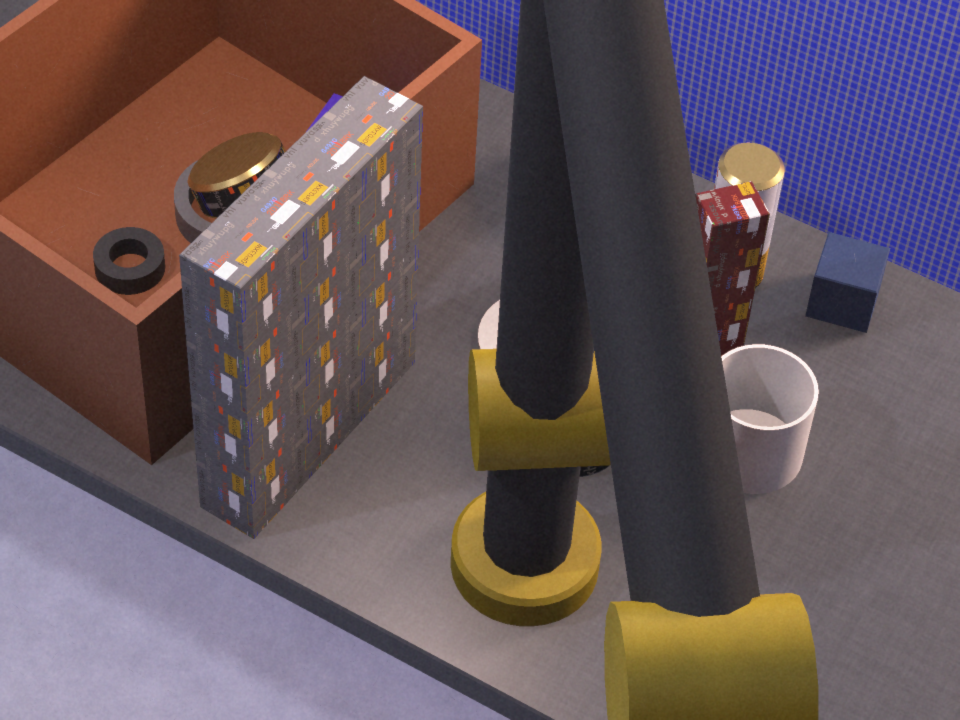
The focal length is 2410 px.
Input: How far back from the lens is the can at [232, 170]? Roughly is fine.
Output: 7 feet
Input: How far away does the spot at pixel [74, 317] sit from the point where this was shot? Roughly is fine.
Output: 6 feet
Input: the depth at the block at [847, 282]? Roughly is fine.
Output: 6 feet
